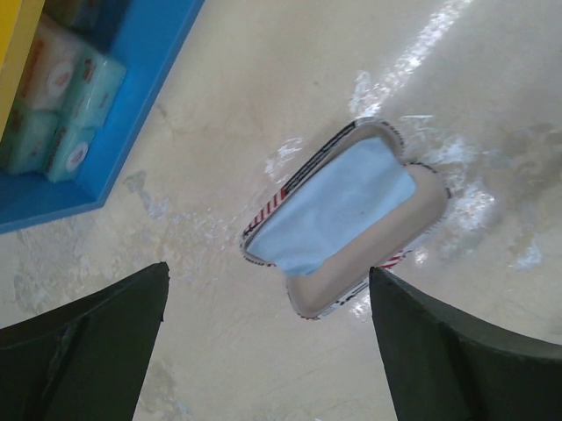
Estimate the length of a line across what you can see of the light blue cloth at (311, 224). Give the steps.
Actual size ≈ 13.9 cm
Endpoints: (266, 260), (395, 159)
Apparent size = √((395 - 266)² + (260 - 159)²) = 164 px
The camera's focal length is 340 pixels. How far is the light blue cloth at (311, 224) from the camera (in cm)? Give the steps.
Distance = focal length × actual size / apparent size = 340 × 13.9 / 164 = 28.8 cm
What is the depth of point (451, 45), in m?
0.25
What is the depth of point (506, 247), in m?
0.27
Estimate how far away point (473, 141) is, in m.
0.26
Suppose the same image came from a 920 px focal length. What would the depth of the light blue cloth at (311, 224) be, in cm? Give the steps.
Distance = focal length × actual size / apparent size = 920 × 13.9 / 164 = 78.0 cm
